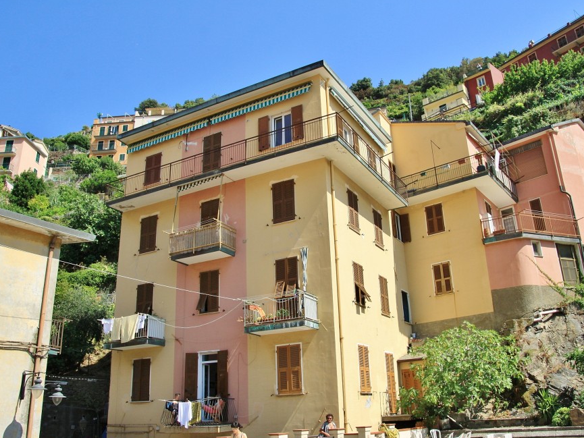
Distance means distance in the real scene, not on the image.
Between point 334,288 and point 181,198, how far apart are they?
826 cm

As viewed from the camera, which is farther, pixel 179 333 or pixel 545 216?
pixel 545 216

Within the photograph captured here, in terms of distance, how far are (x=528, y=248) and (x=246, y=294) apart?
12.1 meters

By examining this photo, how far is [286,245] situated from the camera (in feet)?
62.5

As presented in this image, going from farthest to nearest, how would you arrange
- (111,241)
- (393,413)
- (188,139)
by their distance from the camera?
(111,241) → (188,139) → (393,413)

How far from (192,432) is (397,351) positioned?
28.1ft

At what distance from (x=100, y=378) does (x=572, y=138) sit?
26.5 metres

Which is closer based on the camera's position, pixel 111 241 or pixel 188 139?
pixel 188 139

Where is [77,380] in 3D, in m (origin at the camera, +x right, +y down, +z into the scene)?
(-10.10, 7.62, 25.45)

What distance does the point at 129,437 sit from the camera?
776 inches

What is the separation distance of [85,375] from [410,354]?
52.8ft

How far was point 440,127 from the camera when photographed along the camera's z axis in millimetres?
25498

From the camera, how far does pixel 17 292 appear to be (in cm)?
1495

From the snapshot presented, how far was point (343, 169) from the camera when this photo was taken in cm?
2038

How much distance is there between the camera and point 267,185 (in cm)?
2041

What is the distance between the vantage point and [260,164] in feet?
65.6

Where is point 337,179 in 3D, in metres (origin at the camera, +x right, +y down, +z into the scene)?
(1.70, -1.47, 19.94)

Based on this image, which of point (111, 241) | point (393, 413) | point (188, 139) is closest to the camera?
point (393, 413)

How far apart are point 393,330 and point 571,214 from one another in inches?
414

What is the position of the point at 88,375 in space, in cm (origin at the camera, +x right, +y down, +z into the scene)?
(-1013, 779, 2680)

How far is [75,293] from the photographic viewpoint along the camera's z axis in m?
28.4

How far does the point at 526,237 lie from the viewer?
72.4ft

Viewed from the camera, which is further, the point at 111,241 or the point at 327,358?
the point at 111,241
